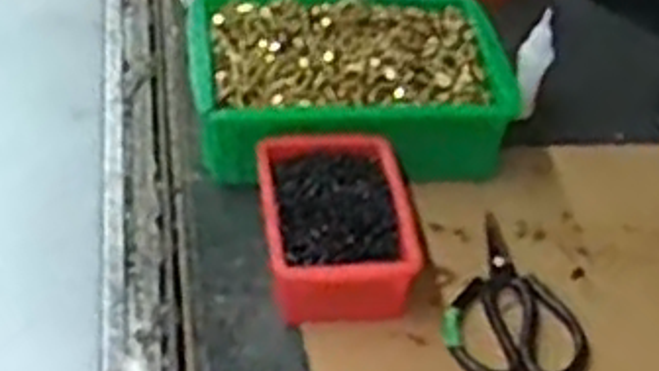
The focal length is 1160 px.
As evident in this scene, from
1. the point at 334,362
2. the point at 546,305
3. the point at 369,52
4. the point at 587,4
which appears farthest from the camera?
the point at 587,4

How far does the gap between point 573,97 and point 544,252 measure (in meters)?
0.205

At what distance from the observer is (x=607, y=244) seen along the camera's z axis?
0.901 m

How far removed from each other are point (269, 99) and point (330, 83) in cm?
5.0

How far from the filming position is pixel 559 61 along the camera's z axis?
1.042m

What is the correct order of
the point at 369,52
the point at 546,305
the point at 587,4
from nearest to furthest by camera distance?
1. the point at 546,305
2. the point at 369,52
3. the point at 587,4

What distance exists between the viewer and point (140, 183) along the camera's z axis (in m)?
0.917

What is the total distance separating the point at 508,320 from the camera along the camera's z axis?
32.19 inches

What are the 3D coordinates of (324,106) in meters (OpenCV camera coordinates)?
(-0.004, -0.059, 0.876)

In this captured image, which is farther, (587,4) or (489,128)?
(587,4)

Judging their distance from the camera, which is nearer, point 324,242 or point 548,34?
point 324,242

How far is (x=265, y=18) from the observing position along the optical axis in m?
0.973

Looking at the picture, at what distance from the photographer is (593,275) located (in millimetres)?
872

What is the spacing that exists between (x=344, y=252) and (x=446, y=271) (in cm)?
9.9

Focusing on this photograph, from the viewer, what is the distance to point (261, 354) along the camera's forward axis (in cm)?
77.8

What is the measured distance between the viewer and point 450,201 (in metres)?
0.911

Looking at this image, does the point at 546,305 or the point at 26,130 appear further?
the point at 26,130

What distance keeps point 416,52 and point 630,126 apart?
0.201m

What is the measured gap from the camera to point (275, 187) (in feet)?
2.689

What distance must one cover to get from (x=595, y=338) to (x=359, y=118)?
235 mm

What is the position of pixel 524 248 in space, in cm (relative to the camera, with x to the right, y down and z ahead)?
(14.9, 4.8, 88.8)

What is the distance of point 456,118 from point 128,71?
0.311 metres

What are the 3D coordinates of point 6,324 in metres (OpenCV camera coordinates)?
(-0.226, 0.097, 0.801)
